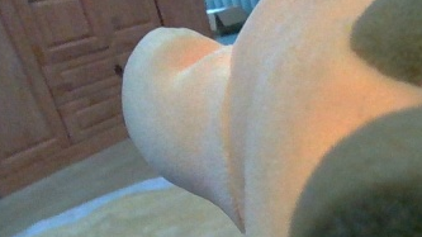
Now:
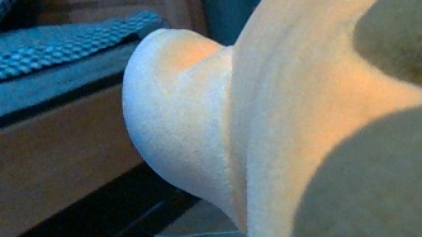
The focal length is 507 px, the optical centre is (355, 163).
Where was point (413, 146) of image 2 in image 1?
moved
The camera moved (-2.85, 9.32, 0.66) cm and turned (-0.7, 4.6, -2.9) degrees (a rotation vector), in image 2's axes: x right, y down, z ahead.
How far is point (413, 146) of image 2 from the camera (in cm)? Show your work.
Match in image 1: it moved, so can't triangulate
Depth by eye ≈ 7.8 cm
